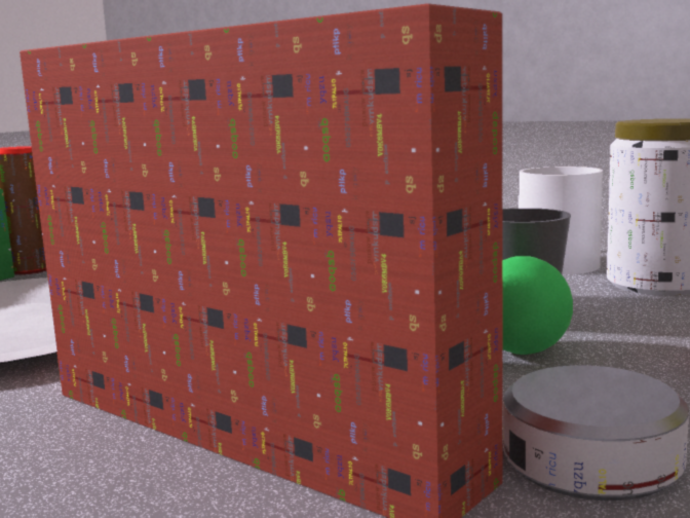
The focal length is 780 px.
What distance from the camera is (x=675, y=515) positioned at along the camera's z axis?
328mm

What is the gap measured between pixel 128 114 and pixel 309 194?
0.412ft

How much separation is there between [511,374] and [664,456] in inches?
6.42

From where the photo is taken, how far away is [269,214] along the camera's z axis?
1.144 feet

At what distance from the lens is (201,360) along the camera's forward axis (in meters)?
0.40

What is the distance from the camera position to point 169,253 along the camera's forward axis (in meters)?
0.40

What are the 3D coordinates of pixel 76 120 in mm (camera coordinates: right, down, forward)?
(-146, -75, 431)

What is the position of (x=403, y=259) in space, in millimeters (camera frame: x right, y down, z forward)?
(23, 0, 306)

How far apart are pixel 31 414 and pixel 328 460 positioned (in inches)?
8.37

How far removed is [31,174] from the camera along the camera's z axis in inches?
33.03

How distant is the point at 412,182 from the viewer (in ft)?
0.97

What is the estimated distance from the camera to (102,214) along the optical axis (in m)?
0.43

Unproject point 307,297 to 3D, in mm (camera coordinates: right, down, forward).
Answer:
(-16, 17, 343)

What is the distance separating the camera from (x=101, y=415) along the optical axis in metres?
0.46

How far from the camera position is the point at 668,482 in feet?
1.13

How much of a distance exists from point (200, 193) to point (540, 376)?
19.2cm
